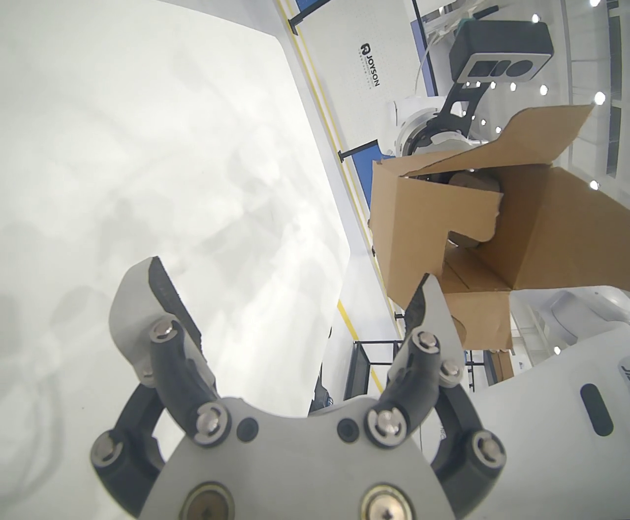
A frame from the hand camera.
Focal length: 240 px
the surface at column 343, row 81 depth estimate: 241.7 cm
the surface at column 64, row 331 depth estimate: 14.6 cm
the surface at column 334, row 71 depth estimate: 239.8 cm
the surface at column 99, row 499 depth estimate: 14.0 cm
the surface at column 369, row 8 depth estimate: 198.7 cm
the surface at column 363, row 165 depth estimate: 294.7 cm
